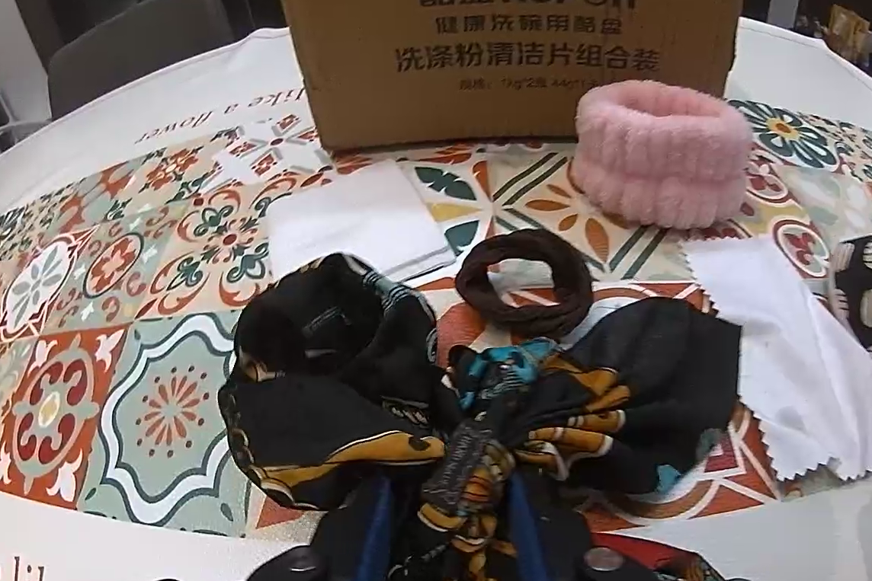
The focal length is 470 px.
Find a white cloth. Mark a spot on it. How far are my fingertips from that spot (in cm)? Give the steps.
Where the fingertips would meet: pixel (450, 475), depth ≈ 13.1 cm
White cloth: pixel (370, 215), depth ≈ 20.4 cm
Ahead = object depth - fingertip depth = 20.4 - 13.1 = 7.3 cm
Right of the fingertips ≈ -3.7 cm
Down from the fingertips ≈ -9.8 cm
Straight-line distance = √(ahead² + right² + down²) = √(7.3² + (-3.7)² + (-9.8)²) = 12.8 cm
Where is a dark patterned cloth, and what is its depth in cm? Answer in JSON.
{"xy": [335, 390], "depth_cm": 11.6}
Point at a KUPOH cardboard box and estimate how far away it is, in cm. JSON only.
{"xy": [446, 5], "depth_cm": 17.0}
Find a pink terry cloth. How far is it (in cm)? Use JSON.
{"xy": [662, 157], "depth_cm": 16.5}
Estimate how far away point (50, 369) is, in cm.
18.5
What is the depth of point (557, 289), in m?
0.174
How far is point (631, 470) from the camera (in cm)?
12.0
